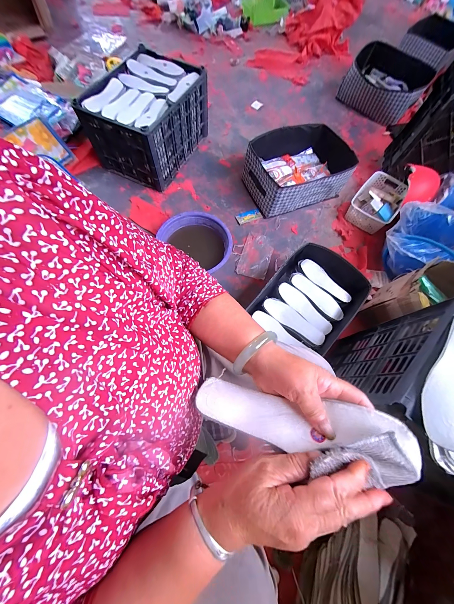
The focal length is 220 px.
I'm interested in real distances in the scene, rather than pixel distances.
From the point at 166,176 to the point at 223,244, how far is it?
53.0cm

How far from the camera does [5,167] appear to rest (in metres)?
0.143

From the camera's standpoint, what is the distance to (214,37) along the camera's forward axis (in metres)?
1.708

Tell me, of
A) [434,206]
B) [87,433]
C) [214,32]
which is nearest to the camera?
[87,433]

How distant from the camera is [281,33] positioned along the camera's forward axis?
5.315ft

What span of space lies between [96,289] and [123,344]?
2.13 inches

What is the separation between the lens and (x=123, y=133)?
91.7 centimetres

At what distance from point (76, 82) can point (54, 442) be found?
204.6cm

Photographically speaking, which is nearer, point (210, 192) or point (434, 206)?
point (434, 206)

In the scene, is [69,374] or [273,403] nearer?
[69,374]

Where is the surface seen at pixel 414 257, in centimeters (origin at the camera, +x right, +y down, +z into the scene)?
(70.3, -16.7, 83.7)

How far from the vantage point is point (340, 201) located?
1137mm

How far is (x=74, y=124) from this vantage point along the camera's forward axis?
1.185 meters

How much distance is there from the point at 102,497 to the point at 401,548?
87.9 centimetres

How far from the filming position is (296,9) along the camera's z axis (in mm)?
1623

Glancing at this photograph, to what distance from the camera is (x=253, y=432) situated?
0.250m

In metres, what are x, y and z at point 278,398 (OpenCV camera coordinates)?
(0.064, 0.120, 0.278)

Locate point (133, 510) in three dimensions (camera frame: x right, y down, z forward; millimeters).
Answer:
(-81, 180, 193)

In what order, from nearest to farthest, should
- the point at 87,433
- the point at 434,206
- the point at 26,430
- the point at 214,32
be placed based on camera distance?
the point at 26,430, the point at 87,433, the point at 434,206, the point at 214,32

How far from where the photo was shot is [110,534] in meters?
0.201

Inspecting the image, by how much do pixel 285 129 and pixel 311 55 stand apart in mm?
1132

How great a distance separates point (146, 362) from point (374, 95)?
192.6 centimetres

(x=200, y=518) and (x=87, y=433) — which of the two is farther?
(x=200, y=518)
